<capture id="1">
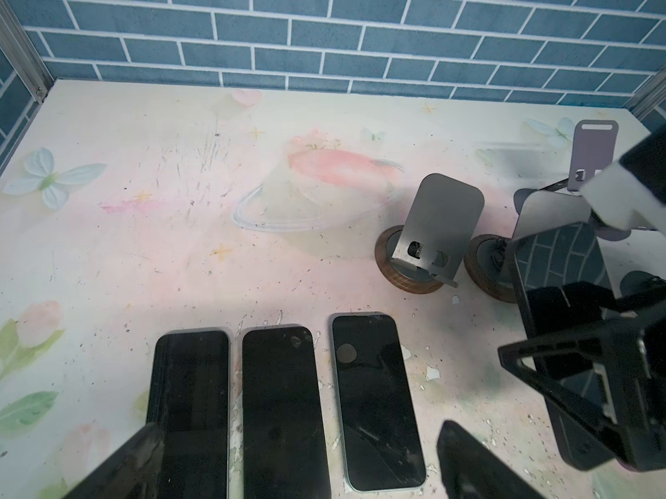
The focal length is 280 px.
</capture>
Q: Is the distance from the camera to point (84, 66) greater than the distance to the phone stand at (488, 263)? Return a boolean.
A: True
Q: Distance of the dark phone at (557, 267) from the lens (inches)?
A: 8.5
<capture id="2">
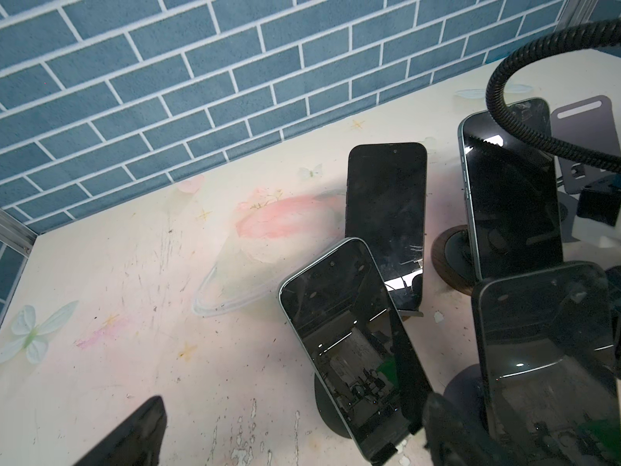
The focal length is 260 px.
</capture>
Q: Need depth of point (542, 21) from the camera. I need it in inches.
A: 24.2
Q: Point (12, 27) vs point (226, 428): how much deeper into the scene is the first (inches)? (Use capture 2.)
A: 3.7
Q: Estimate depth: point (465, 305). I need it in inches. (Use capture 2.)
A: 11.3
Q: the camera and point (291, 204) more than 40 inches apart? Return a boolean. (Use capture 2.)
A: False
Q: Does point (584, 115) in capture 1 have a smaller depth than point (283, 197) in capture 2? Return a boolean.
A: False
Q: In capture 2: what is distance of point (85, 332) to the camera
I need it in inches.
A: 13.1
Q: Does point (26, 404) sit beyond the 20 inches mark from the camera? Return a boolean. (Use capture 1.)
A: False
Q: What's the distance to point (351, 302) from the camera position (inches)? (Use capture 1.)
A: 12.9
